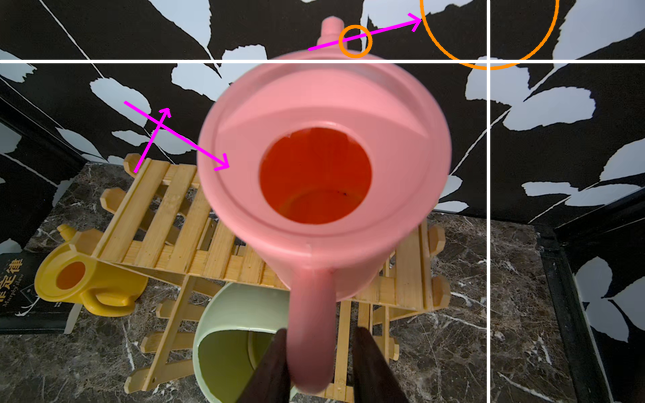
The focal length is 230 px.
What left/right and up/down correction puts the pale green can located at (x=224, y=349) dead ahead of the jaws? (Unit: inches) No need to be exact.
4 inches left, then 5 inches down
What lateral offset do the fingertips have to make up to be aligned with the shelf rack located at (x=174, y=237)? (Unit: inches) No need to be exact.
5 inches left
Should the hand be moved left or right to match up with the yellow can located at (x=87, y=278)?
Left
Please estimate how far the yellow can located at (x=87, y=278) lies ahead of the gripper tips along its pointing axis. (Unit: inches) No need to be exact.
~8 inches
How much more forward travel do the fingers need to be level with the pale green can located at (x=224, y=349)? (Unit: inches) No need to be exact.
~3 inches
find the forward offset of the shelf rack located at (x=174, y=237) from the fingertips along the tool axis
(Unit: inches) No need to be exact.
~4 inches
